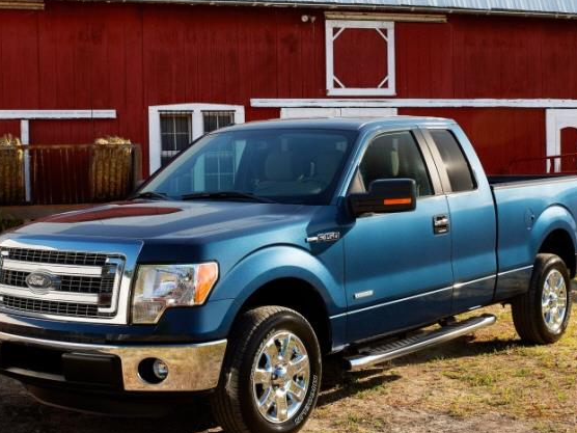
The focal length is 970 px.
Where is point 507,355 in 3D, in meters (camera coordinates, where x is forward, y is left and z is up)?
(7.55, -1.70, -1.08)

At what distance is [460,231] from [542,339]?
5.41 feet

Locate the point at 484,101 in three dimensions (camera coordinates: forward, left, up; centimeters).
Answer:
(1831, -368, 217)

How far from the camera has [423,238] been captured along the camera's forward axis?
6.36 metres

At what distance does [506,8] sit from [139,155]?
25.4 feet

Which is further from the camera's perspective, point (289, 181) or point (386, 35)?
point (386, 35)

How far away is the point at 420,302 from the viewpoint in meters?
6.34

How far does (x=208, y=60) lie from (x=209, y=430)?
37.6 ft

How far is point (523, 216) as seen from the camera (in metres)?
7.47

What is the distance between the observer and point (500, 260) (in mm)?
7175

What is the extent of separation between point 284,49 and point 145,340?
12.5 metres

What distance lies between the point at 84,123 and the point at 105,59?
1.09 meters

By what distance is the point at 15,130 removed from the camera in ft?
50.8

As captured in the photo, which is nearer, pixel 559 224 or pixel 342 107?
pixel 559 224

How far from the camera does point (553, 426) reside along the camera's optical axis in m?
5.61

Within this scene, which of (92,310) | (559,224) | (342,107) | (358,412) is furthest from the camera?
(342,107)

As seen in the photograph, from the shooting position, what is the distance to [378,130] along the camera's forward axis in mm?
6415

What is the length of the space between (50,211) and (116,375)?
9836 millimetres

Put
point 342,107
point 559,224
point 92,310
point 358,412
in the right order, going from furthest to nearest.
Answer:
point 342,107, point 559,224, point 358,412, point 92,310

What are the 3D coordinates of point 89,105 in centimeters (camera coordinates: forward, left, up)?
(1585, 323, 180)

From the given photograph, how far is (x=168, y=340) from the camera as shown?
485cm

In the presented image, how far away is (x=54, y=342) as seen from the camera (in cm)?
499
